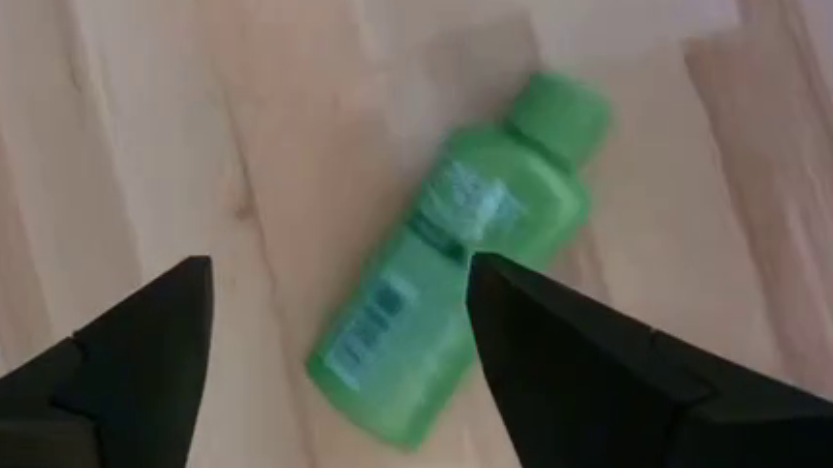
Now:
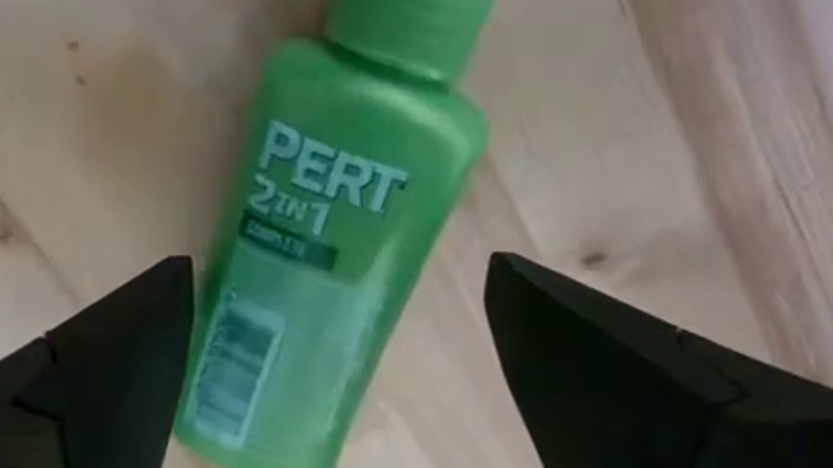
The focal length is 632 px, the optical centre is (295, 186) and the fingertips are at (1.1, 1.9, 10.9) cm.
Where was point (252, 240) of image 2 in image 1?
[415, 231]
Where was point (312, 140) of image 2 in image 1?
[472, 175]
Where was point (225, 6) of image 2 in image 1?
[436, 95]
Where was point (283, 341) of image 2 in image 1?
[411, 308]
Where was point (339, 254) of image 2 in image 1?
[464, 251]
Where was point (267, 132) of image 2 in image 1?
[446, 164]
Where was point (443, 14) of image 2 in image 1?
[574, 117]
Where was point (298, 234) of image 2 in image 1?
[446, 232]
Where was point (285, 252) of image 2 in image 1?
[433, 243]
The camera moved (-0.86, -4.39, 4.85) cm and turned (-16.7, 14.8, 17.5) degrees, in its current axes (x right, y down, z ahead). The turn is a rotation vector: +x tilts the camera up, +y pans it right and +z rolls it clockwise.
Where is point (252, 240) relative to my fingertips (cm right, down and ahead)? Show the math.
Match in image 1: (415, 231)
Lens distortion: small
Without the rotation = (415, 231) rotated by (16.7, -14.8, -17.5) degrees = (232, 33)
Disparity in y = 33 - 240 = -207 px
Pixels from centre = 33 - 186 = -153 px
Depth = (focal length * move down - pixels from centre * move ahead) / disparity = (632 * (-4.39) - (-153) * 4.85) / (-207) = (-2774.48 - (-742.05)) / (-207) = -2032.43 / (-207) = 9.8 cm
Right of the camera = (x - centre x) * depth / focal length = (252 - 295) * 9.8 / 632 = -0.7 cm
Down from the camera = (y - centre y) * depth / focal length = (240 - 186) * 9.8 / 632 = 0.8 cm
From the fingertips = (right, down, depth) - fingertips = (-0.7, 0.8, 9.8) - (1.1, 1.9, 10.9) = (-1.8, -1.1, -1.1) cm
Would the fingertips close on that exact spot? maybe
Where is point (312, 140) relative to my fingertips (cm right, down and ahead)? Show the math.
Match in image 1: (472, 175)
Lens distortion: small
Without the rotation = (472, 175) rotated by (16.7, -14.8, -17.5) degrees = (271, -40)
Disparity in y = -40 - 140 = -180 px
Pixels from centre = -40 - 186 = -226 px
Depth = (focal length * move down - pixels from centre * move ahead) / disparity = (632 * (-4.39) - (-226) * 4.85) / (-180) = (-2774.48 - (-1096.1)) / (-180) = -1678.38 / (-180) = 9.3 cm
Right of the camera = (x - centre x) * depth / focal length = (312 - 295) * 9.3 / 632 = 0.3 cm
Down from the camera = (y - centre y) * depth / focal length = (140 - 186) * 9.3 / 632 = -0.7 cm
From the fingertips = (right, down, depth) - fingertips = (0.3, -0.7, 9.3) - (1.1, 1.9, 10.9) = (-0.8, -2.6, -1.6) cm
Would the fingertips close on that exact spot? no
